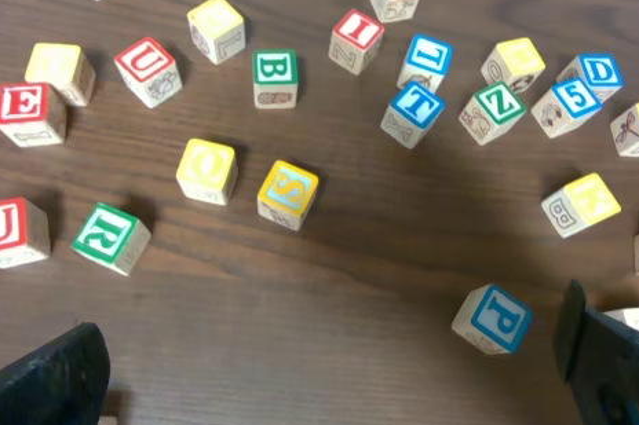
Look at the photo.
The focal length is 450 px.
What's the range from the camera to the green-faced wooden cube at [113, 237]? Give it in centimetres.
~25.4cm.
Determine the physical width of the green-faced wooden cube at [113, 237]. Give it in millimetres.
~36mm.
